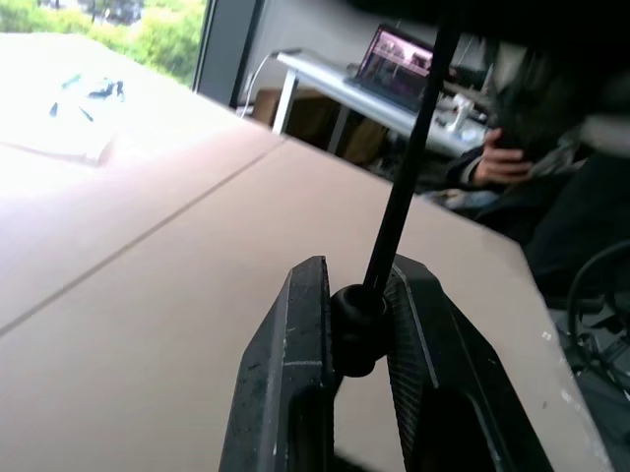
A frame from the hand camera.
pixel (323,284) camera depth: 82 millimeters.
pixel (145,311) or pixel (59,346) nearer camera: Pixel (59,346).
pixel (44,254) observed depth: 244 millimeters.
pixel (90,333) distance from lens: 213 millimeters.
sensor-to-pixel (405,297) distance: 78 millimeters.
